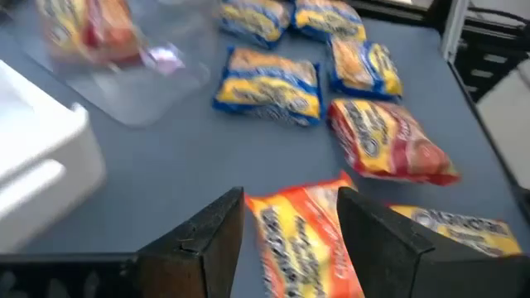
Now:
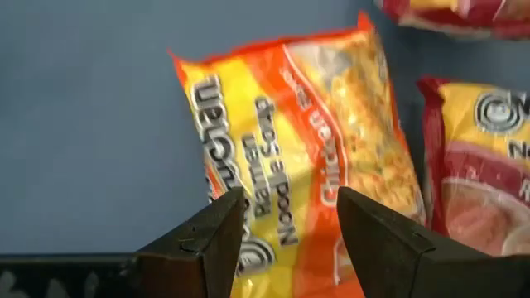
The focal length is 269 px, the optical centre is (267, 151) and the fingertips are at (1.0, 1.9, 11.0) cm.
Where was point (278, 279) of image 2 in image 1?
out of view
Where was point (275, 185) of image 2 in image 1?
[311, 266]
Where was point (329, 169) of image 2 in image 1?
[339, 257]
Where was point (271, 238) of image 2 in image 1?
[312, 297]
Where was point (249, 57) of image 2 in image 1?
[287, 195]
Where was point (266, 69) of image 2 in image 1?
[297, 201]
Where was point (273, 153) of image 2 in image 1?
[308, 247]
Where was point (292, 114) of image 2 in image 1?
[315, 225]
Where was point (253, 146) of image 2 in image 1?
[296, 243]
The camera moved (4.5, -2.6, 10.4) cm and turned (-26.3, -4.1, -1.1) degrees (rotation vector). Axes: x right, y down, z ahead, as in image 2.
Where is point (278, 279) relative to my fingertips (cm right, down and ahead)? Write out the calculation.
In image 1: out of view, so can't triangulate
Estimated depth ≈ 12.0 cm
Right of the camera = (x - centre x) · depth / focal length = (278 - 267) · 12.0 / 269 = 0.5 cm
Down from the camera = (y - centre y) · depth / focal length = (279 - 151) · 12.0 / 269 = 5.7 cm
Offset = (right, down, depth) - fingertips = (0.5, 5.7, 12.0) - (1.0, 1.9, 11.0) = (-0.5, 3.8, 1.0) cm
Between the fingers? no
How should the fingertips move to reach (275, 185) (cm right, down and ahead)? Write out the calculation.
In image 1: (311, 266)
Lens distortion: small
Without the rotation = (311, 266) rotated by (26.3, 4.1, 1.1) degrees = (326, 138)
Shift in x = 326 - 275 = 51 px
Pixels from centre = 326 - 267 = 59 px
Depth = (focal length · move right - pixels from centre · move ahead) / shift = (269 · 4.5 - 59 · 10.4) / 51 = (1210.5 - 613.6) / 51 = 596.9 / 51 = 11.7 cm
Right of the camera = (x - centre x) · depth / focal length = (275 - 267) · 11.7 / 269 = 0.3 cm
Down from the camera = (y - centre y) · depth / focal length = (185 - 151) · 11.7 / 269 = 1.5 cm
Offset = (right, down, depth) - fingertips = (0.3, 1.5, 11.7) - (1.0, 1.9, 11.0) = (-0.7, -0.4, 0.7) cm
Between the fingers? maybe
